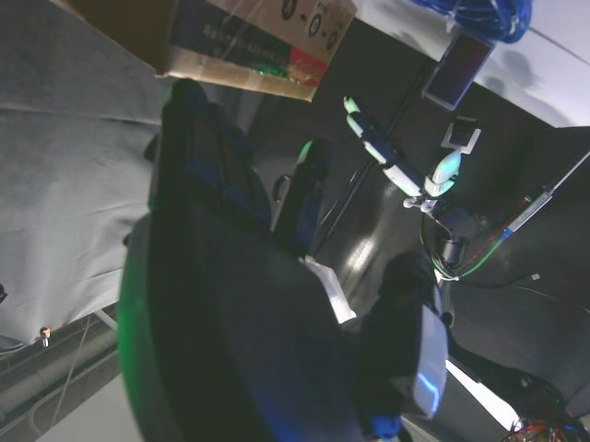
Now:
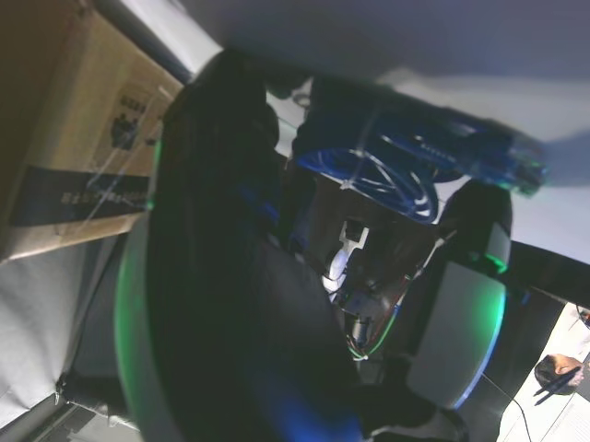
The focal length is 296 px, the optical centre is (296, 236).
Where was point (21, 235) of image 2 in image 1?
[177, 53]
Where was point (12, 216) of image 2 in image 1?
[172, 34]
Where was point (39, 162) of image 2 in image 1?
out of view
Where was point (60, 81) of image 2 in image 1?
out of view
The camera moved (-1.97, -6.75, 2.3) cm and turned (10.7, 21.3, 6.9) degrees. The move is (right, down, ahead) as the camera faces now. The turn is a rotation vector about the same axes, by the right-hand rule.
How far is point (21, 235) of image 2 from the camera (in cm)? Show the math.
In image 1: (177, 53)
Lens distortion: too large to triangulate
Depth ≈ 12.8 cm
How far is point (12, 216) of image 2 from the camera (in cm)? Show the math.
In image 1: (172, 34)
Lens distortion: too large to triangulate
Depth ≈ 12.1 cm
